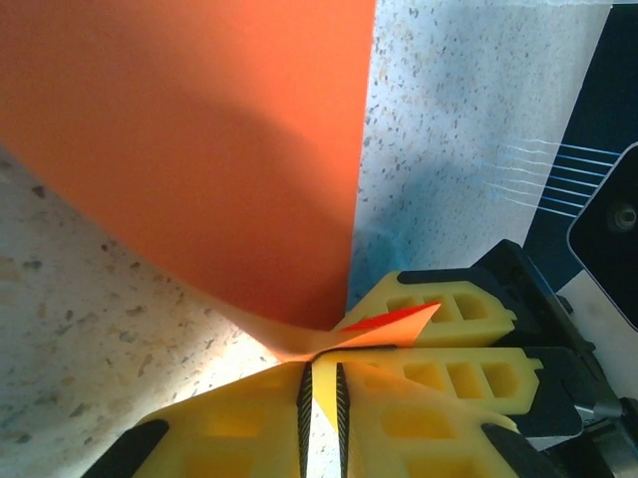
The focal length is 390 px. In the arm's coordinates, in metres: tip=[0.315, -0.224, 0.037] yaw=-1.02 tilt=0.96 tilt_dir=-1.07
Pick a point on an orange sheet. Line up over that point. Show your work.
Orange sheet: at (195, 123)
Spot straight below the gripper: (248, 337)
Offset right in the picture ≈ -0.006 m
Offset up in the picture ≈ 0.059 m
Picture right, in the arm's axes = (cos(yaw), sin(yaw)) = (cos(-1.02), sin(-1.02)) = (0.523, -0.852)
Picture up, in the arm's axes = (-sin(yaw), cos(yaw)) = (0.852, 0.523)
Move = offset right × picture right + offset up × picture up = -0.006 × (0.523, -0.852) + 0.059 × (0.852, 0.523) = (0.047, 0.036) m
Goal = tip + move = (0.315, -0.224) + (0.047, 0.036) = (0.362, -0.188) m
Distance to move = √(0.047² + 0.036²) = 0.059 m
Already lined up (within 0.02 m)? 0.059 ≥ 0.02, so no
